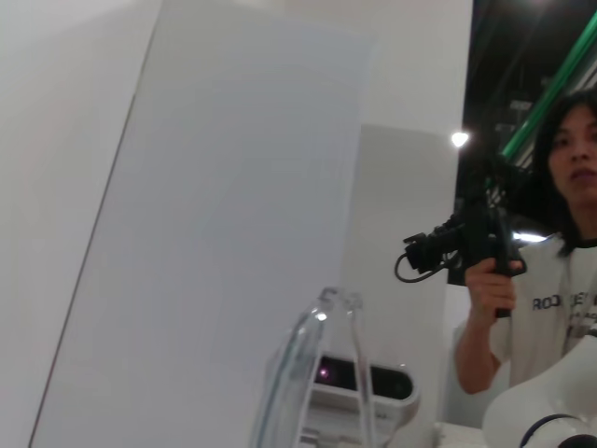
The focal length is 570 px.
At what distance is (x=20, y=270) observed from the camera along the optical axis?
2.299 ft

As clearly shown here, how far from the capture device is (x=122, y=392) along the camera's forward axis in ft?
2.624

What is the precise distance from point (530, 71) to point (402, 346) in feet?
13.515

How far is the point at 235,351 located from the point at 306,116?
0.406 meters

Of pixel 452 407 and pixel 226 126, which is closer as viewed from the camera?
pixel 226 126

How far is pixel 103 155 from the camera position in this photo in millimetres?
876

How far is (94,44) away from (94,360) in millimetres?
448

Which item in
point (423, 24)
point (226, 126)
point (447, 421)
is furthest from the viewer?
point (423, 24)

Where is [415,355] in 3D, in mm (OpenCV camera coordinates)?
(432, 450, 2005)

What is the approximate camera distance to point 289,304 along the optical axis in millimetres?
843

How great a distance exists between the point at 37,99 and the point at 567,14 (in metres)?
4.834

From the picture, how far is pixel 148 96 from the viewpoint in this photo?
96.3 centimetres

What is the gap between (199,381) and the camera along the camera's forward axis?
806mm

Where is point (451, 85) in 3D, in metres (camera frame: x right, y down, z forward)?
(0.643, -0.576, 2.323)

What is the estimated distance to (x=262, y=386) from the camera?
2.634 ft

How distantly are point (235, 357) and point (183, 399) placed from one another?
0.091 m

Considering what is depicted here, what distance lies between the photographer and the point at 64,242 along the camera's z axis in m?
0.797

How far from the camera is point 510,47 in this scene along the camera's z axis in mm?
5109

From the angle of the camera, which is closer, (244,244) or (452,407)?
(244,244)

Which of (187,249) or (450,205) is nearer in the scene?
(187,249)

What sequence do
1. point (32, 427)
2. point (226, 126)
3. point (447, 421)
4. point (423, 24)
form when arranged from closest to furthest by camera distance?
point (32, 427), point (226, 126), point (447, 421), point (423, 24)

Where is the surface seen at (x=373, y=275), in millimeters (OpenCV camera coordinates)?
(302, 182, 2116)

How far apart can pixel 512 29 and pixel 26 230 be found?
506.7cm
